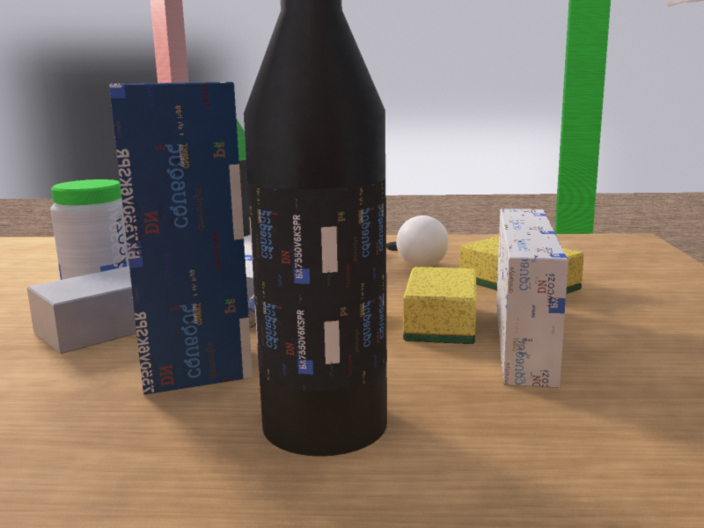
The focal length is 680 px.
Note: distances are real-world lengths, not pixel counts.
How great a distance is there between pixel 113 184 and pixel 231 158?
25.6cm

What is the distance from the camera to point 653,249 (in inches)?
31.64

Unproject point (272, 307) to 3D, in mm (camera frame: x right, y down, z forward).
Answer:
(-43, 23, 366)

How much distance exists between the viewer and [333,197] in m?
0.343

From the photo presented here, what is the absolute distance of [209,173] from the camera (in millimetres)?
436

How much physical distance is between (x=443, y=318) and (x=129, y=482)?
26.5cm

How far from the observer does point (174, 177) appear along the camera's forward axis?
16.91 inches

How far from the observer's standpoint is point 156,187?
427 millimetres

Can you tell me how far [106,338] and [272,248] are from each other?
259mm

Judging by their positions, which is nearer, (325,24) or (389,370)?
(325,24)

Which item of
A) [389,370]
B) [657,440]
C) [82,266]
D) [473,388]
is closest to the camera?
[657,440]

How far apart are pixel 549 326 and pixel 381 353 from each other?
127 mm

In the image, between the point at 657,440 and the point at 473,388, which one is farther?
the point at 473,388

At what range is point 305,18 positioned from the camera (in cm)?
33.8

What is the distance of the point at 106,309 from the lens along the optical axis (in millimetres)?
546

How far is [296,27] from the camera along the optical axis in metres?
0.338

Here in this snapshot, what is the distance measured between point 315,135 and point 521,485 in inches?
8.10

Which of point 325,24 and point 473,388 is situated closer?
point 325,24

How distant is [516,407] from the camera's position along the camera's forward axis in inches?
17.01

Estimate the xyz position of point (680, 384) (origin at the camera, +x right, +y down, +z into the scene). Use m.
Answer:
(0.221, 0.081, 0.459)

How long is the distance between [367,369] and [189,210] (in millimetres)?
158

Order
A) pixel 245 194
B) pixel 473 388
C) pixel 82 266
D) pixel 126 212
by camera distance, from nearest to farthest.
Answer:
pixel 126 212
pixel 473 388
pixel 82 266
pixel 245 194

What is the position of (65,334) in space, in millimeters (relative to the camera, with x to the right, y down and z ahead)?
(-222, 55, 528)
